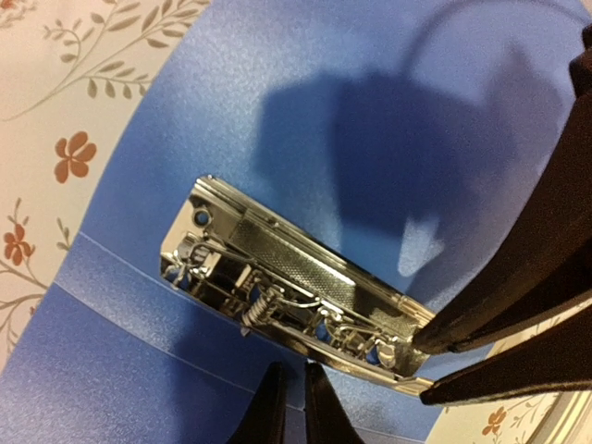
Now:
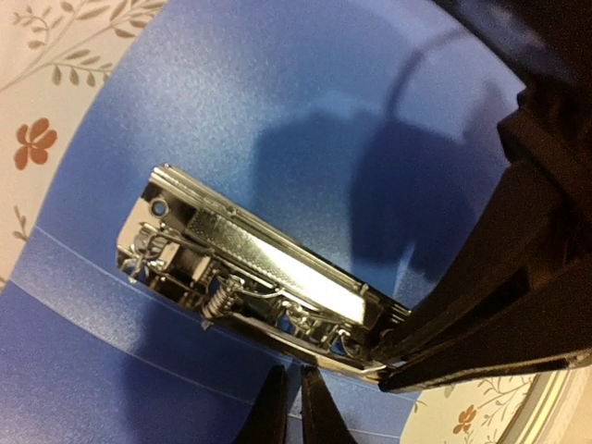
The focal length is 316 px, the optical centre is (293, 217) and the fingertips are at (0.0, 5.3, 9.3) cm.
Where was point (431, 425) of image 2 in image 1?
[459, 427]
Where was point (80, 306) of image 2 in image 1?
[123, 309]
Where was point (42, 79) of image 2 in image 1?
[77, 92]
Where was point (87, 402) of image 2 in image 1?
[127, 399]
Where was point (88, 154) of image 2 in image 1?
[130, 166]
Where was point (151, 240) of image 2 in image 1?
[194, 249]
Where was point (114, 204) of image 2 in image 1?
[157, 214]
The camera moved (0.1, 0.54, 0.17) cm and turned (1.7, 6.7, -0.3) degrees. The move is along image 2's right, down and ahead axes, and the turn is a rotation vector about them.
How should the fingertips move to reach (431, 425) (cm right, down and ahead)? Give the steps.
Same point in image 1: (459, 427)
Lens distortion: too large to triangulate
Depth ≈ 12.0 cm
Right of the camera ≈ 6.7 cm
Down from the camera ≈ 10.1 cm
Offset = (right, down, depth) - fingertips = (6.7, 10.1, 12.0) - (0.0, 5.3, 9.3) = (6.7, 4.8, 2.7) cm
Between the fingers? no
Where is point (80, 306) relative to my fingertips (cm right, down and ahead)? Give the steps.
Same point in image 1: (123, 309)
Lens distortion: too large to triangulate
Depth ≈ 7.7 cm
Right of the camera ≈ -6.3 cm
Down from the camera ≈ 2.7 cm
Offset = (right, down, depth) - fingertips = (-6.3, 2.7, 7.7) - (0.0, 5.3, 9.3) = (-6.3, -2.6, -1.6) cm
Between the fingers? no
